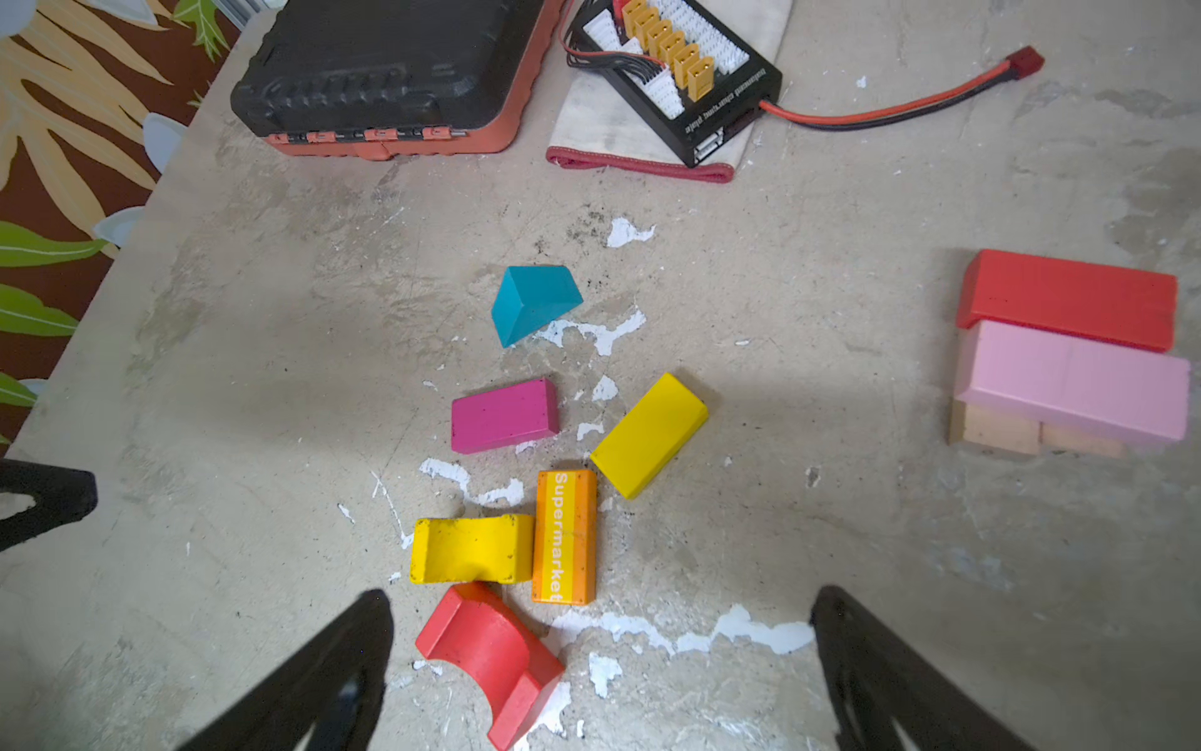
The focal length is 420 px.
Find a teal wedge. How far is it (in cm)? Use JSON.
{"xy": [532, 301], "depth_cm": 24.4}
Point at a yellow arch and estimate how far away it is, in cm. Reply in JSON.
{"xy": [471, 548], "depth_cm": 22.1}
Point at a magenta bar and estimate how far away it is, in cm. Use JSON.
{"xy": [504, 417], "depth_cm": 23.6}
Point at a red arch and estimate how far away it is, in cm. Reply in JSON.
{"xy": [488, 649], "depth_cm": 19.7}
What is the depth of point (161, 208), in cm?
45.3
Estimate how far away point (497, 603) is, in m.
0.211
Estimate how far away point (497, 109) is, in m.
0.296
